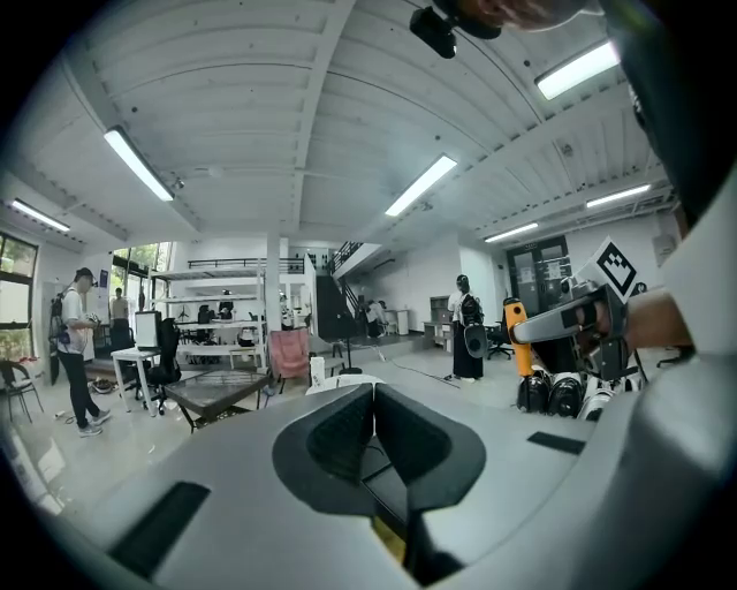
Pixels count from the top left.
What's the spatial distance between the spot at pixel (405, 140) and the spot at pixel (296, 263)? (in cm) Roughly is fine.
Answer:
~814 centimetres.
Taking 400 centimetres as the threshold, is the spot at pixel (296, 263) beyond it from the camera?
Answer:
Yes.
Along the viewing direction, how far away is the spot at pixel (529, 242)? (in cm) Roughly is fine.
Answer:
~412 centimetres.
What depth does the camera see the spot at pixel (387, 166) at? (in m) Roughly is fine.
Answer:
~1.94 metres.
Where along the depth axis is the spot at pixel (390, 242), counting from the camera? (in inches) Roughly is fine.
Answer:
~162 inches.
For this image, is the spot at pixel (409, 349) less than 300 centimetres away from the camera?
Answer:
No.
